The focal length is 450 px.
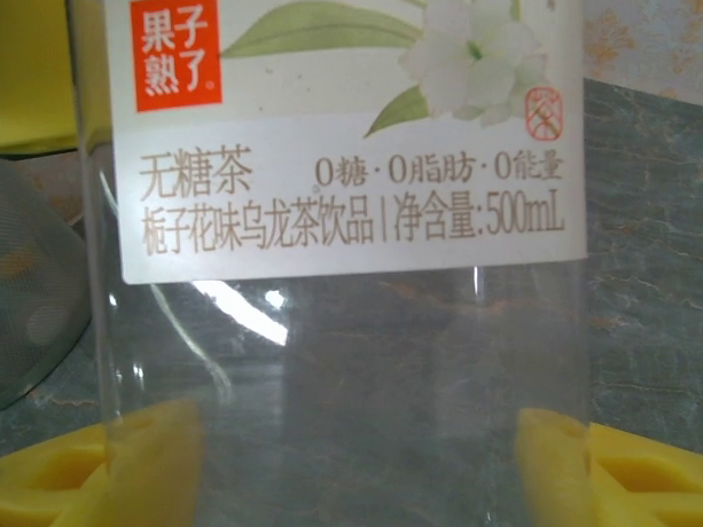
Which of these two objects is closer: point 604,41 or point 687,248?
point 687,248

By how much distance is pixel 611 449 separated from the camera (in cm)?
7.1

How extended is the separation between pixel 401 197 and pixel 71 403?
16.68 inches

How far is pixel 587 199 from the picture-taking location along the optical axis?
36.5 cm

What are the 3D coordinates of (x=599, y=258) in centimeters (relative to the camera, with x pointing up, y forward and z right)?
(0.4, 33.2, 18.7)

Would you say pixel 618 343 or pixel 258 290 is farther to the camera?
pixel 618 343

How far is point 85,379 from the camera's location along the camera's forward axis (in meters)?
0.387

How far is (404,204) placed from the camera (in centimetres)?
4.9

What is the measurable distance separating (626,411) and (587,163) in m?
0.218

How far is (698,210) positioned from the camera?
0.333 metres

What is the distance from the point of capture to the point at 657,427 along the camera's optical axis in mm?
259

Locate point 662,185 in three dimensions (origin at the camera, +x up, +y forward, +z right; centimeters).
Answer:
(6.4, 35.4, 25.2)

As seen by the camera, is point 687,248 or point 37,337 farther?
point 37,337

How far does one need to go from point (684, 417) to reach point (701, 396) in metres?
0.018

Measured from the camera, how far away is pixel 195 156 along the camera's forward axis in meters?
0.049

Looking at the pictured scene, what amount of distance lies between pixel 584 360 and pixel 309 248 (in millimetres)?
292

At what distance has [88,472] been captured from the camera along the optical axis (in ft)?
0.228

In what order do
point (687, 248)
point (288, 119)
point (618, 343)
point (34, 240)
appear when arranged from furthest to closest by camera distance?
point (34, 240) > point (687, 248) > point (618, 343) > point (288, 119)

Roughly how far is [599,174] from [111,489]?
41.4 centimetres

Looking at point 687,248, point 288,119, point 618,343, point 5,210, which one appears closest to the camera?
point 288,119

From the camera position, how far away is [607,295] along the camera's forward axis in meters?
0.313

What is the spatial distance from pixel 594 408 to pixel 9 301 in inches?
17.06

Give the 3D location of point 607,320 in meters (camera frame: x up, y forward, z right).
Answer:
(-0.039, 0.303, 0.176)
